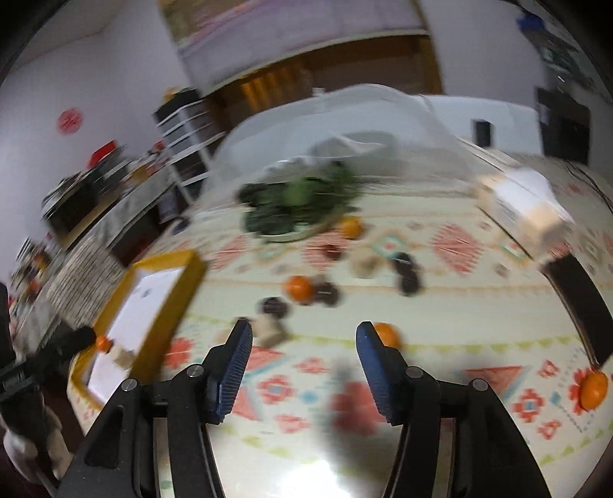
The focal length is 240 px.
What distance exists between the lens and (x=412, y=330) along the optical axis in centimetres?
20.8

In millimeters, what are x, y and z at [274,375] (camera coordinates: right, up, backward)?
(-29, -113, -221)

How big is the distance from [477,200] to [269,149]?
48.5 centimetres

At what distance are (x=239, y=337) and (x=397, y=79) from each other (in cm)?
153.4

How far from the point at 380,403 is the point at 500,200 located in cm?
32.2

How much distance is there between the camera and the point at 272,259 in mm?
364

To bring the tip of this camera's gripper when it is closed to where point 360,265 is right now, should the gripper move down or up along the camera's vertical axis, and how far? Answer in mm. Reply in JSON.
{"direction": "up", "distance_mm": 36}

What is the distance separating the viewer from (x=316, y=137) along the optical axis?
0.516m

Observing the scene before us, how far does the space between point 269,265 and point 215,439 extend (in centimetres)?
25.3

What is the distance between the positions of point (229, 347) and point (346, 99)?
522 mm

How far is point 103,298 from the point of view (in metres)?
0.801

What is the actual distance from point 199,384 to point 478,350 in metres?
0.225

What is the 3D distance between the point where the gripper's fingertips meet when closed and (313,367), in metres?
0.108

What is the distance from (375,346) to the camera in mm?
93

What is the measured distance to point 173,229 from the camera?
0.636 metres

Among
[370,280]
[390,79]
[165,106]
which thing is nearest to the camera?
[370,280]

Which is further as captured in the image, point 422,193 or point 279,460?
point 422,193

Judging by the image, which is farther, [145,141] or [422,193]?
[145,141]

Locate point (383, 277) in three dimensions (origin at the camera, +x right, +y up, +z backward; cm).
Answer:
(9.6, -1.5, -26.9)

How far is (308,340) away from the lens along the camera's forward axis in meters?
0.240

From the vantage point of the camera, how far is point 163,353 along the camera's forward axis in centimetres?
27.8

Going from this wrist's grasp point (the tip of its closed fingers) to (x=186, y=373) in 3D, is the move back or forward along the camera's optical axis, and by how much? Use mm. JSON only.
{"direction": "back", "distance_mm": 58}

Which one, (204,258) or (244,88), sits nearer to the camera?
(204,258)

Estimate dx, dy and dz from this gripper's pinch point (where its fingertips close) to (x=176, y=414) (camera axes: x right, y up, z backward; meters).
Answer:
(-0.038, -0.007, 0.078)

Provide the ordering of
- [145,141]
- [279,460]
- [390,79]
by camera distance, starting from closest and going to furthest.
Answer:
1. [279,460]
2. [390,79]
3. [145,141]

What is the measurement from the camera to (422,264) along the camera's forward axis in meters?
0.262

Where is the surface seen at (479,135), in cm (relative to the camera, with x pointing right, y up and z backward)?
(42.2, 30.8, -38.0)
